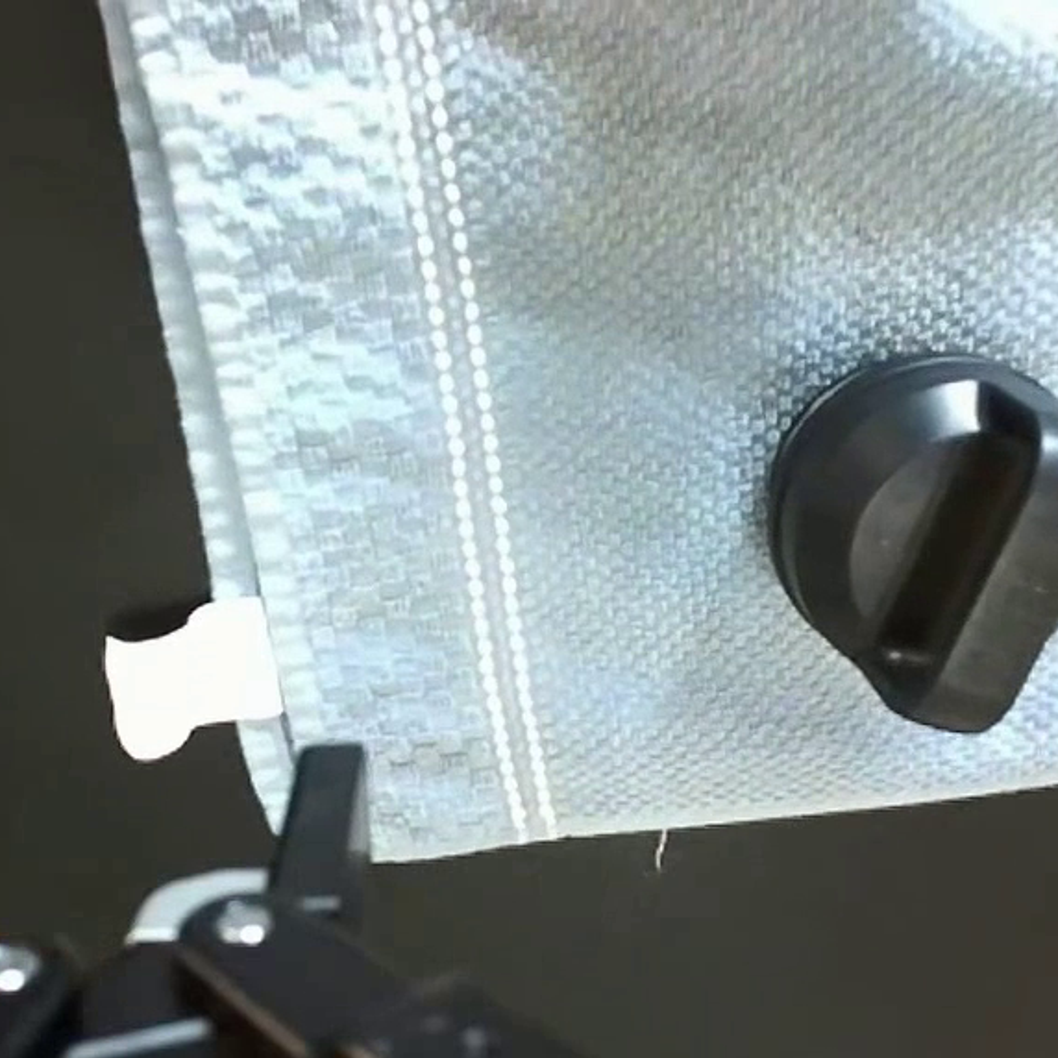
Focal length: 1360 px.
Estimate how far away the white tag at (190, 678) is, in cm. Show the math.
Physical size: about 4.6 cm
Edges: (112, 705), (273, 650)
Size in pixels = sqrt((273 - 112)^2 + (705 - 650)^2) = 170 px
Distance = focal length * physical size / size in pixels = 1360 * 4.6 / 170 = 36.8 cm
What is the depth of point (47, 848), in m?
0.40
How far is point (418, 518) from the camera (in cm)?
35.5
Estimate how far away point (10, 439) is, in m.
0.34
